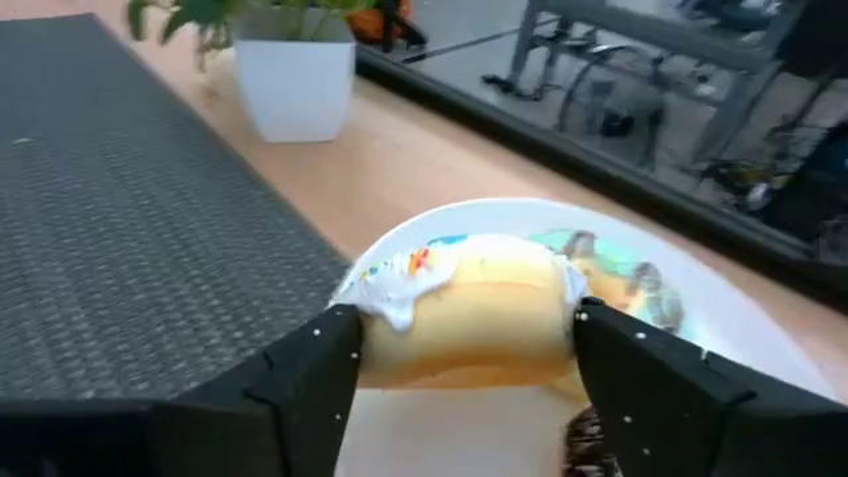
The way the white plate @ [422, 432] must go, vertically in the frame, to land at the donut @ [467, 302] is up.
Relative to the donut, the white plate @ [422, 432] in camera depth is farther.
